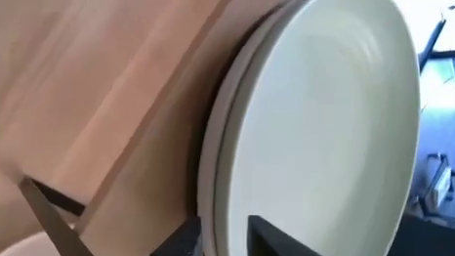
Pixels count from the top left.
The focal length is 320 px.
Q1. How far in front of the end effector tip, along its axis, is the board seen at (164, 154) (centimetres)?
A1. 5.3

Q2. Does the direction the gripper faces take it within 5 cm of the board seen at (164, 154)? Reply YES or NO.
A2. YES

